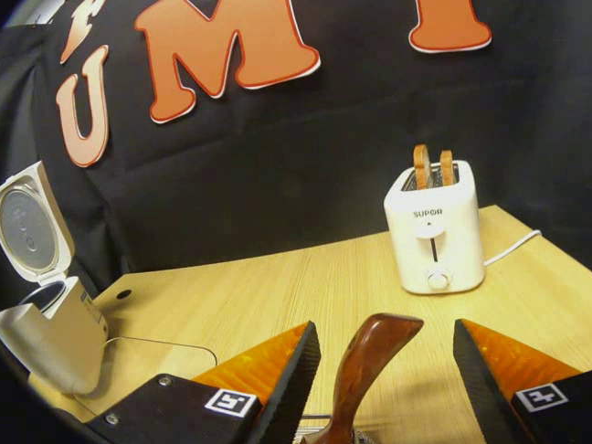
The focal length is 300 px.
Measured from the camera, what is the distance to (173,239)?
2.210 ft

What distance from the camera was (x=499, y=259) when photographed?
14.47 inches

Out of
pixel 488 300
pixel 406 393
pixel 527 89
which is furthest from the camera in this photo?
pixel 527 89

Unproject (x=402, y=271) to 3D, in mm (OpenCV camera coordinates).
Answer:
(143, 80, 379)

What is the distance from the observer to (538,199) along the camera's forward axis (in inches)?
17.09

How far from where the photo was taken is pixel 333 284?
0.486 m

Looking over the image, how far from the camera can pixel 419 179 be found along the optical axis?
0.375m

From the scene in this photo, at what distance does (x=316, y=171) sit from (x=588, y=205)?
53.6 cm

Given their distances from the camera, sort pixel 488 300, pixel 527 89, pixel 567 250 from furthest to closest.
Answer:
pixel 567 250 > pixel 527 89 > pixel 488 300

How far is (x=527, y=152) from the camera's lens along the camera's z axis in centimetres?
41.4

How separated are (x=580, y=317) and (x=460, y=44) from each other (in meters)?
0.502

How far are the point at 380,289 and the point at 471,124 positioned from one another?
0.360 meters

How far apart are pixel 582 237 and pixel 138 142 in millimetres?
950

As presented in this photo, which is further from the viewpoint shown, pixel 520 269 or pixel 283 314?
pixel 283 314

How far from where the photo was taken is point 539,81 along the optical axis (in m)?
0.330

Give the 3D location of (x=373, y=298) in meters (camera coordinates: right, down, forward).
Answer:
(0.109, 0.130, 0.413)

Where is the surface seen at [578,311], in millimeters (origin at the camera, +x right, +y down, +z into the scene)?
(311, 135, 206)

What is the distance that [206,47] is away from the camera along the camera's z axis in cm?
42.0

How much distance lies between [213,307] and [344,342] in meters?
0.291

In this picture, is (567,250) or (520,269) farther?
(567,250)

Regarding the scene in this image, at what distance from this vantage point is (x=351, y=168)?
1.667 feet

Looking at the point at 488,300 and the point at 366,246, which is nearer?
the point at 488,300

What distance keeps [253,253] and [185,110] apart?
371 mm
